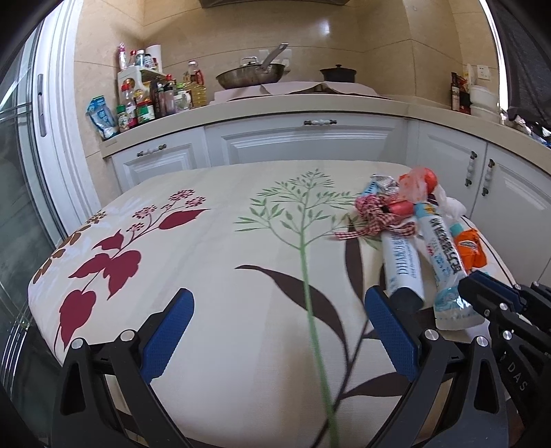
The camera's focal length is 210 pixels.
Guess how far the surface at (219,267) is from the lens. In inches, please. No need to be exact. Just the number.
8

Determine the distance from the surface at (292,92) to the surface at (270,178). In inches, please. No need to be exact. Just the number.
17

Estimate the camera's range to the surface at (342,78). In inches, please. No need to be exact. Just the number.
30

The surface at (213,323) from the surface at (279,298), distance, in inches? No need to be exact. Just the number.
2

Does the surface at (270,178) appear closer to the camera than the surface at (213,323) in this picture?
No

